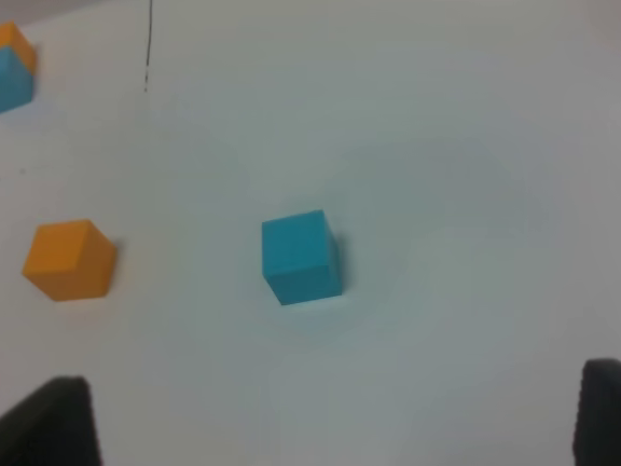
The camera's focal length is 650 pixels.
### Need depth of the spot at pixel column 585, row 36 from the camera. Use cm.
47.4

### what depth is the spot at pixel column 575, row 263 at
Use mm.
374

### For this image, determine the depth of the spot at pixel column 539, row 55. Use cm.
47.2

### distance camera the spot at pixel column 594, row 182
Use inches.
15.8

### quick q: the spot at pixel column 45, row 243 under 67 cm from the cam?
yes

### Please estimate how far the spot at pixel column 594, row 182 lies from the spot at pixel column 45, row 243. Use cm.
34.5

